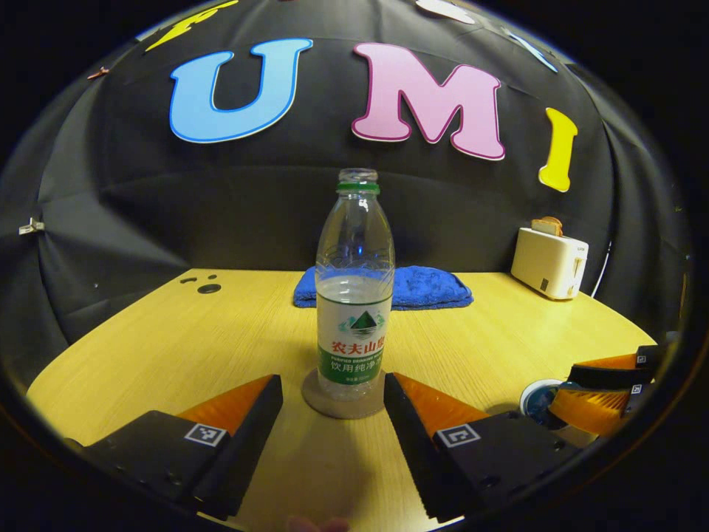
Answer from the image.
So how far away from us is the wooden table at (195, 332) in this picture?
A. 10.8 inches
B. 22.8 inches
A

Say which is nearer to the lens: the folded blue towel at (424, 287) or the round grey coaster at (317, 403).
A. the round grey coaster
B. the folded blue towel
A

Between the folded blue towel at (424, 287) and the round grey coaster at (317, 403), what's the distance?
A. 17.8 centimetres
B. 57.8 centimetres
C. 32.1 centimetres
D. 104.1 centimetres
C

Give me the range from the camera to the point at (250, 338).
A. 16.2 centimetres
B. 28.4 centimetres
B

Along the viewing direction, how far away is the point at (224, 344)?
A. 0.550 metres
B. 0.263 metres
B

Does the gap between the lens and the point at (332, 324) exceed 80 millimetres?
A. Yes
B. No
A

